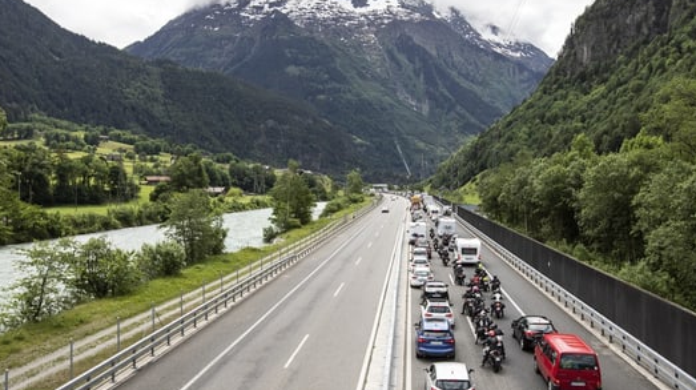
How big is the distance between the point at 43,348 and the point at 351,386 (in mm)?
14931

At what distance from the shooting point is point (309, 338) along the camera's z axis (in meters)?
24.8

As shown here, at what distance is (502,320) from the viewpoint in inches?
1126

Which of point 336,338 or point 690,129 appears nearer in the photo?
point 336,338

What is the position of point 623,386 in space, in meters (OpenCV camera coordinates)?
(8.97, 6.24, 18.56)

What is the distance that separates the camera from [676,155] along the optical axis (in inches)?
1726

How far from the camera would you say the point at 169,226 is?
2304 inches

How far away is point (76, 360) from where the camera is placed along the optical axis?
2242cm

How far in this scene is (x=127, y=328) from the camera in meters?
28.2

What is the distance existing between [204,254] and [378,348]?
38.5 metres

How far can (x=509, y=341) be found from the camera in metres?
24.5

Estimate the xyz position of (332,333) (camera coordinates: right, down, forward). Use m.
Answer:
(-0.70, 6.13, 25.79)

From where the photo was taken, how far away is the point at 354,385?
1839cm

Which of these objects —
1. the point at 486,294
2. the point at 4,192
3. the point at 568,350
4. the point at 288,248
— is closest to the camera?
the point at 568,350

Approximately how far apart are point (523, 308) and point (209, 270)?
27.9 m

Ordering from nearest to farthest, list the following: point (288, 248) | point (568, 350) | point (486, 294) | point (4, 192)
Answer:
point (568, 350) < point (4, 192) < point (486, 294) < point (288, 248)

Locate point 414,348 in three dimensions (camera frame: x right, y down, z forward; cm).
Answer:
(268, 616, 2330)

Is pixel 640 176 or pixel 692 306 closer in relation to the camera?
pixel 692 306

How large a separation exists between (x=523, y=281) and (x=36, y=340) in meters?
30.1

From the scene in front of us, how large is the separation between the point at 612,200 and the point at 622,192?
2.79 feet

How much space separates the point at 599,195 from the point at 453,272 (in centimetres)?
1248

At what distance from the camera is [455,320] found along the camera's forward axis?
1145 inches
